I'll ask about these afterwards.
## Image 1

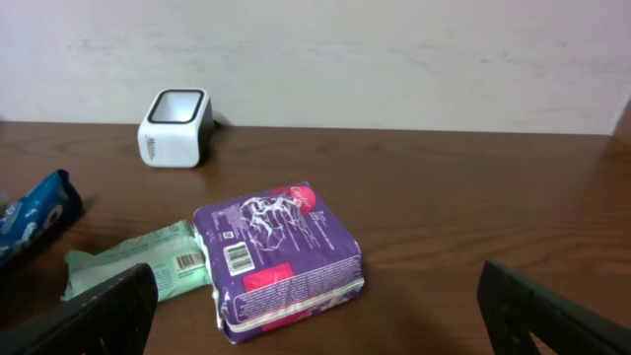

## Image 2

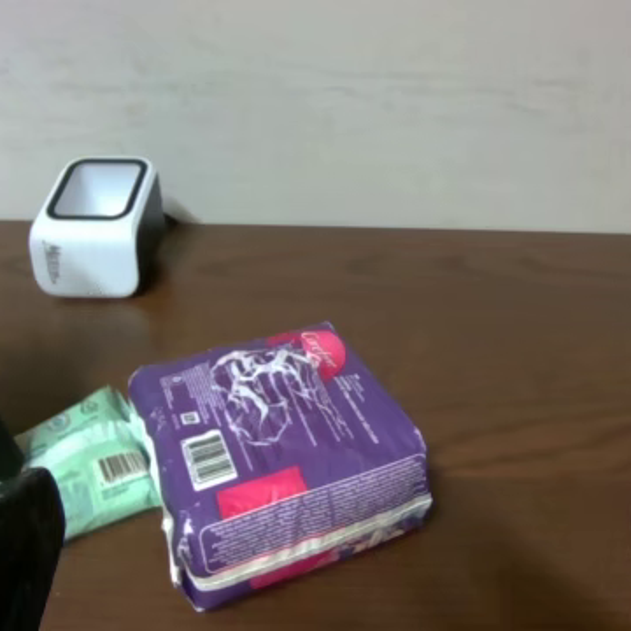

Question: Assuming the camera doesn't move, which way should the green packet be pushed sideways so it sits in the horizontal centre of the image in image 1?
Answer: right

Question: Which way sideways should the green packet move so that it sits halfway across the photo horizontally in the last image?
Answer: right

